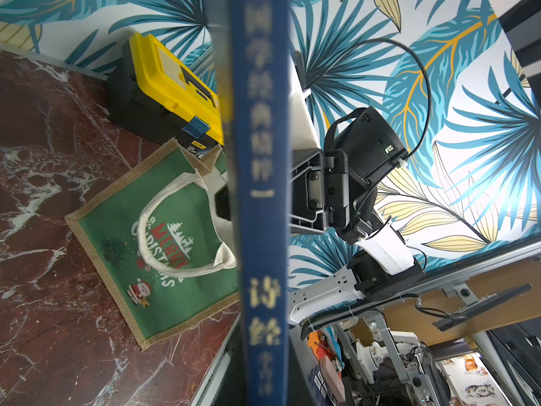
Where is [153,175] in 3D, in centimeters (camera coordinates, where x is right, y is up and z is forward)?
(-17.9, 3.9, 34.0)

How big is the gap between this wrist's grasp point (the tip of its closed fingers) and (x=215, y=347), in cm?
52.6

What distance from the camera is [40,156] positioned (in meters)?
0.382

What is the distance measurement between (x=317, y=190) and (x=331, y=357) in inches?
42.71

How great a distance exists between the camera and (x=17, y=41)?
443 millimetres

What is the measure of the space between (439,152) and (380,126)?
24.56 inches

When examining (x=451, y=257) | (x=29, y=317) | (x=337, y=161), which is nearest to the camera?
(x=337, y=161)

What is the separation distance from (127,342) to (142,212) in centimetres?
21.6

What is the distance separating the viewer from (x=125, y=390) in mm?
345

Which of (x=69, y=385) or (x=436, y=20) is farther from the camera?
(x=436, y=20)

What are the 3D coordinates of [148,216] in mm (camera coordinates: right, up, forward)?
(-187, -19, 340)

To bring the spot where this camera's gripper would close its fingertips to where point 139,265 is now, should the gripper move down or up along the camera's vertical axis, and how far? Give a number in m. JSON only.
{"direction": "down", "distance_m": 0.046}

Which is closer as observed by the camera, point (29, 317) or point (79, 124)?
point (29, 317)

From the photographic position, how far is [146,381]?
376 millimetres

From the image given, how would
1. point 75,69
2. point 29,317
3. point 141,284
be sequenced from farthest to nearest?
1. point 75,69
2. point 141,284
3. point 29,317

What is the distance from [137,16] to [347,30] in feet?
1.945

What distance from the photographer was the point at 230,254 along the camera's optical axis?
331mm

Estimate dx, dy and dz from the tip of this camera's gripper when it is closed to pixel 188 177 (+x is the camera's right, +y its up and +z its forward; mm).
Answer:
(-115, 85, 227)

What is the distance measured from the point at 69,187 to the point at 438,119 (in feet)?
3.081

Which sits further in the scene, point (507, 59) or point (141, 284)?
point (507, 59)

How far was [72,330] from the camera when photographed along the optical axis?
0.320m

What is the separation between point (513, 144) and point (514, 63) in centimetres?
20.1

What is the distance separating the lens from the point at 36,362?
277mm

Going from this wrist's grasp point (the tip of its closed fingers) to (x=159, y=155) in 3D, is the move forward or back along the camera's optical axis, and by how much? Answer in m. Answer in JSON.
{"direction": "forward", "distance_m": 0.233}

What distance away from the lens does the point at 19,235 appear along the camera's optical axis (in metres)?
0.314

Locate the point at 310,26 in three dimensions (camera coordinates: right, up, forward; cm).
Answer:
(12.8, 53.2, 73.3)

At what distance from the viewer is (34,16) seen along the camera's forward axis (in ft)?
1.393
